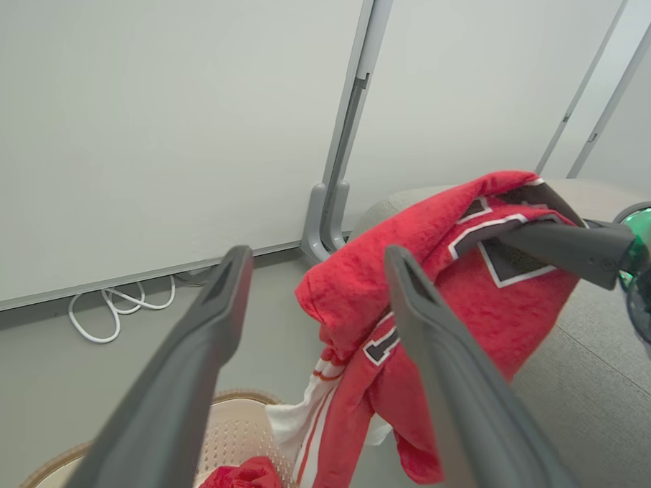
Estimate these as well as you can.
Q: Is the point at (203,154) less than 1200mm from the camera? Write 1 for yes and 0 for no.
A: 1
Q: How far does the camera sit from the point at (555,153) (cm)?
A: 141.5cm
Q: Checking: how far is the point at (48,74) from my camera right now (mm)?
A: 446mm
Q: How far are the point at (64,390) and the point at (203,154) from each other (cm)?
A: 44.8cm
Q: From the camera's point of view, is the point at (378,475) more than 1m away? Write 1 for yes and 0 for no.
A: 0
